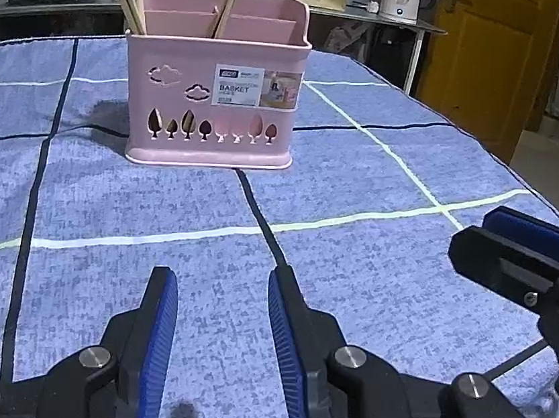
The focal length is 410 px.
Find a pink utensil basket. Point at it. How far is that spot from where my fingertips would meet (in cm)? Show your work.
Where the fingertips would meet: pixel (225, 279), depth ≈ 13.1 cm
Pink utensil basket: pixel (206, 100), depth ≈ 32.6 cm
Forward = object depth - fingertip depth = 32.6 - 13.1 = 19.5 cm
Right of the fingertips ≈ -1.5 cm
Down from the fingertips ≈ -9.2 cm
Distance = √(forward² + right² + down²) = √(19.5² + (-1.5)² + (-9.2)²) = 21.6 cm
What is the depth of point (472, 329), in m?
0.212
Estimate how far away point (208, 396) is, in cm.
17.3
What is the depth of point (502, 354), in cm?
19.4
